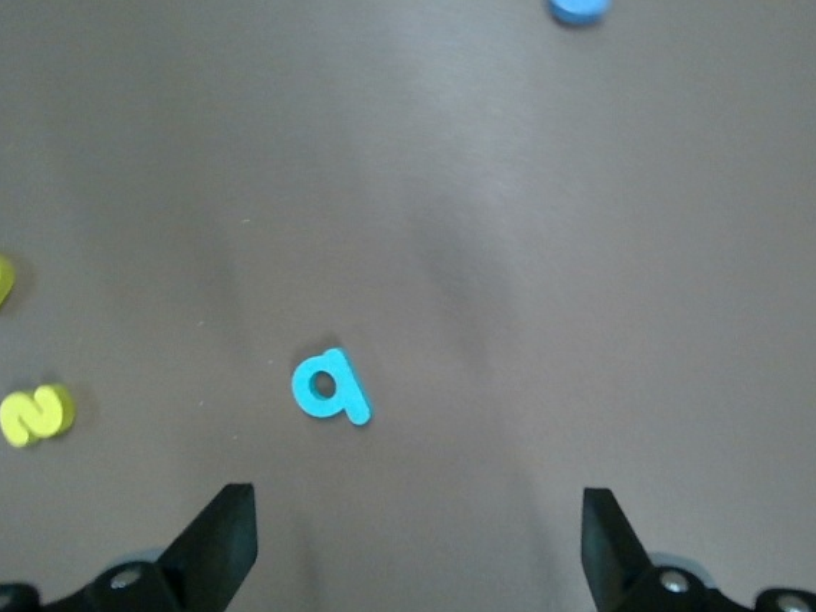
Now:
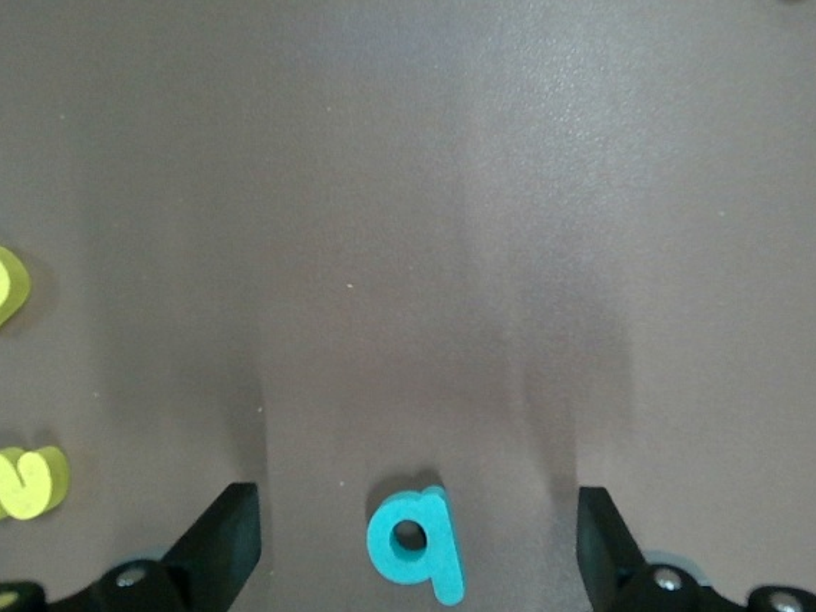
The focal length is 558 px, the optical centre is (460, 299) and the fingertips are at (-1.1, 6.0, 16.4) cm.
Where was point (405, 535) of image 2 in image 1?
[323, 386]
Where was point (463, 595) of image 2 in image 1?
[369, 414]
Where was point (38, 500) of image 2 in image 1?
[54, 421]
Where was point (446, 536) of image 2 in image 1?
[348, 377]
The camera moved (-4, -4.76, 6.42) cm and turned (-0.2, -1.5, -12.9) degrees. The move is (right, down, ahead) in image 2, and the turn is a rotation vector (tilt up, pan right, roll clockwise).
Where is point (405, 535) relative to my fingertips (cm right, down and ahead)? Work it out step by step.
In image 1: (323, 386)
Lens distortion: small
Without the rotation = (323, 386) rotated by (0.2, 1.5, 12.9) degrees = (323, 353)
Parallax in y = 353 - 535 = -182 px
Pixels from centre = 353 - 299 = 54 px
Depth = (focal length * move down - pixels from centre * move ahead) / parallax = (558 * (-4.76) - 54 * 6.42) / (-182) = (-2656.08 - 346.68) / (-182) = -3002.76 / (-182) = 16.5 cm
Right of the camera = (x - centre x) * depth / focal length = (405 - 460) * 16.5 / 558 = -1.6 cm
Down from the camera = (y - centre y) * depth / focal length = (535 - 299) * 16.5 / 558 = 7.0 cm
Offset = (right, down, depth) - fingertips = (-1.6, 7.0, 16.5) - (-1.1, 6.0, 16.4) = (-0.5, 1.0, 0.1) cm
Would closing now pinch that exact spot? maybe
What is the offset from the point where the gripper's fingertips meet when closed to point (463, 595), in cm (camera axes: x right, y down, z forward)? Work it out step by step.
In image 1: (369, 414)
Lens distortion: small
Without the rotation = (369, 414) rotated by (0.2, 1.5, 12.9) degrees = (361, 390)
Parallax in y = 390 - 595 = -205 px
Pixels from centre = 390 - 299 = 91 px
Depth = (focal length * move down - pixels from centre * move ahead) / parallax = (558 * (-4.76) - 91 * 6.42) / (-205) = (-2656.08 - 584.22) / (-205) = -3240.3 / (-205) = 15.8 cm
Right of the camera = (x - centre x) * depth / focal length = (463 - 460) * 15.8 / 558 = 0.1 cm
Down from the camera = (y - centre y) * depth / focal length = (595 - 299) * 15.8 / 558 = 8.4 cm
Offset = (right, down, depth) - fingertips = (0.1, 8.4, 15.8) - (-1.1, 6.0, 16.4) = (1.2, 2.4, -0.6) cm
Would closing now pinch that exact spot? no
